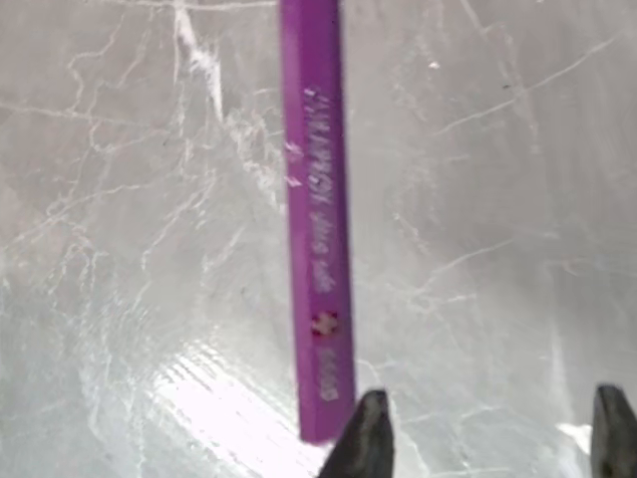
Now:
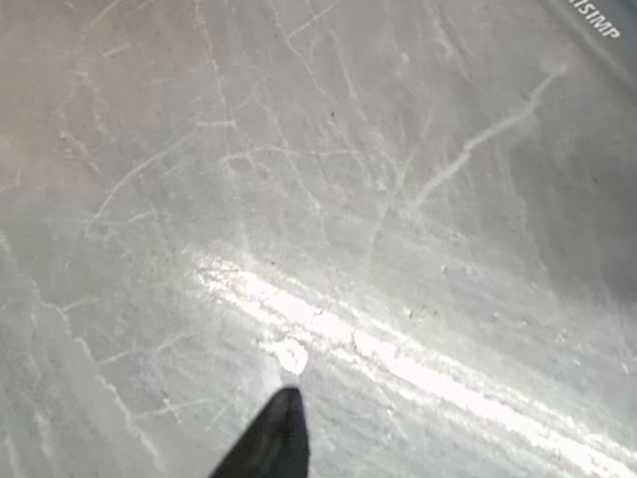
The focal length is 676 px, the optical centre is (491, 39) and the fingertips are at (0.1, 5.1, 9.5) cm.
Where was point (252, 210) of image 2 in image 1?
[564, 310]
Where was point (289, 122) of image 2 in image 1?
[605, 243]
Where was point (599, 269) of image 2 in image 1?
out of view
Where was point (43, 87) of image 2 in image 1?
[385, 175]
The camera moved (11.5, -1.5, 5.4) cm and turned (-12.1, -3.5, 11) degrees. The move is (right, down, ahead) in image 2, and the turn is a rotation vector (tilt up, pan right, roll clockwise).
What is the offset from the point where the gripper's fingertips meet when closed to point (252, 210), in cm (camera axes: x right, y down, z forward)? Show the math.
In image 1: (564, 310)
Lens distortion: small
With the camera's turn undone = (564, 310) rotated by (12.1, 3.5, -11) degrees = (636, 136)
Parallax in x = 636 − 252 = 384 px
Pixels from centre = 636 − 491 = 145 px
Depth = (focal length × move right − pixels from centre × move ahead) / parallax = (676 × 11.5 − 145 × 5.4) / 384 = (7774 − 783) / 384 = 6991 / 384 = 18.2 cm
Right of the camera ≈ -6.4 cm
Down from the camera ≈ 4.3 cm
Offset = (right, down, depth) − fingertips = (-6.4, 4.3, 18.2) − (0.1, 5.1, 9.5) = (-6.5, -0.8, 8.7) cm
Would the fingertips close on that exact spot? no
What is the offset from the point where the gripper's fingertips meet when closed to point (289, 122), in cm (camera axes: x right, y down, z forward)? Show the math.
In image 1: (605, 243)
Lens distortion: small
With the camera's turn undone = (605, 243) rotated by (12.1, 3.5, -11) degrees = (666, 69)
Parallax in x = 666 − 289 = 377 px
Pixels from centre = 666 − 491 = 175 px
Depth = (focal length × move right − pixels from centre × move ahead) / parallax = (676 × 11.5 − 175 × 5.4) / 377 = (7774 − 945) / 377 = 6829 / 377 = 18.1 cm
Right of the camera = (x − centre x) × depth / focal length = (289 − 491) × 18.1 / 676 = -5.4 cm
Down from the camera = (y − centre y) × depth / focal length = (122 − 39) × 18.1 / 676 = 2.2 cm
Offset = (right, down, depth) − fingertips = (-5.4, 2.2, 18.1) − (0.1, 5.1, 9.5) = (-5.5, -2.9, 8.6) cm
Would the fingertips close on that exact spot? no
